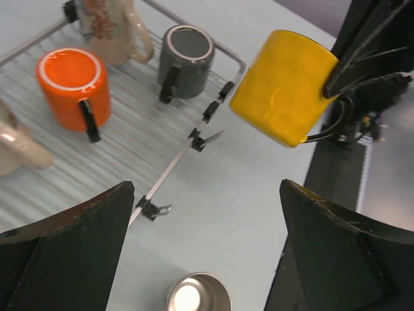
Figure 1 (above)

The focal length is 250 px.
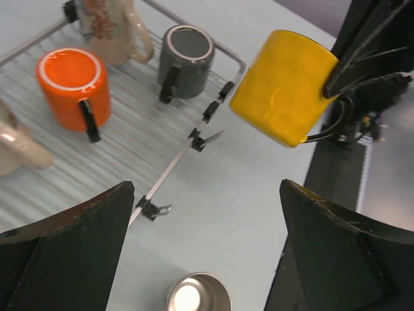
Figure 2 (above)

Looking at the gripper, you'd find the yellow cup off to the right in this shot.
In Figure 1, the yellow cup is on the right.
